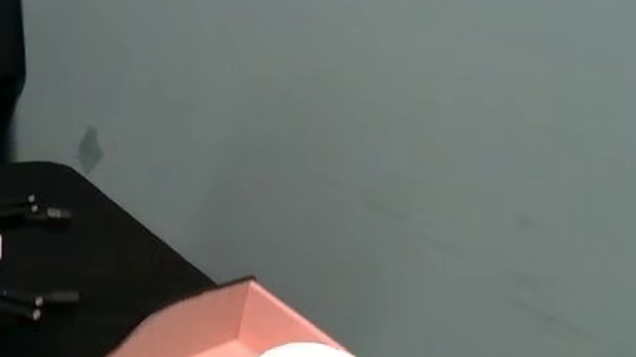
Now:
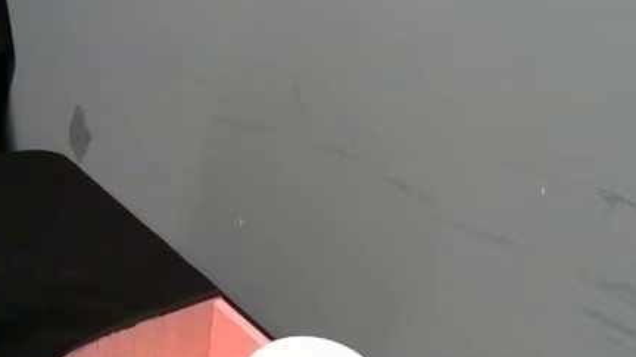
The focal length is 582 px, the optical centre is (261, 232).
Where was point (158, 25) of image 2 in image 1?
[179, 68]
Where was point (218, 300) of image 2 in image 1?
[252, 282]
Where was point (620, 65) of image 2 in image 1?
[527, 137]
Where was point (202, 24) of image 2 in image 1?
[221, 72]
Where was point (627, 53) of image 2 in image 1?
[531, 130]
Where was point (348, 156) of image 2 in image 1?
[337, 184]
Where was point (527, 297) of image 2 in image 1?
[464, 289]
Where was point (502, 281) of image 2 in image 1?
[447, 278]
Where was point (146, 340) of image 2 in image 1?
[204, 307]
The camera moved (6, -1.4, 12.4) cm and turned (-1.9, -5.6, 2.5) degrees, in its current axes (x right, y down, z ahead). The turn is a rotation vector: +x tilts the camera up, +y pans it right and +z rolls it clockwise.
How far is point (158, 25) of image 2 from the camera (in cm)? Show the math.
In image 1: (179, 68)
Lens distortion: small
With the camera's turn undone = (179, 68) rotated by (1.9, 5.6, -2.5) degrees = (228, 51)
Disparity in x = 228 - 158 = 70 px
Pixels from centre = 228 - 261 = -33 px
Depth = (focal length × move right - pixels from centre × move ahead) / disparity = (582 × 6 - (-33) × 12.4) / 70 = (3492 - (-409.2)) / 70 = 3901.2 / 70 = 55.7 cm
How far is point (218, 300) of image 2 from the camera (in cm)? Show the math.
In image 1: (252, 282)
Lens distortion: small
With the camera's turn undone = (252, 282) rotated by (1.9, 5.6, -2.5) degrees = (311, 262)
Disparity in x = 311 - 218 = 93 px
Pixels from centre = 311 - 261 = 50 px
Depth = (focal length × move right - pixels from centre × move ahead) / disparity = (582 × 6 - 50 × 12.4) / 93 = (3492 - 620) / 93 = 2872 / 93 = 30.9 cm
